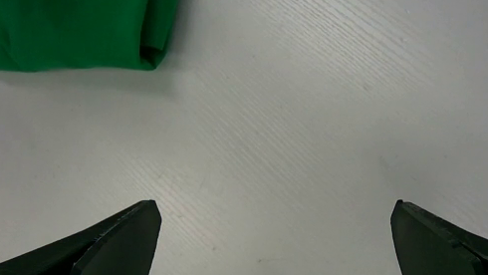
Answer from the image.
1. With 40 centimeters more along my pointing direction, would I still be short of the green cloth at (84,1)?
no
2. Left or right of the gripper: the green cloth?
left
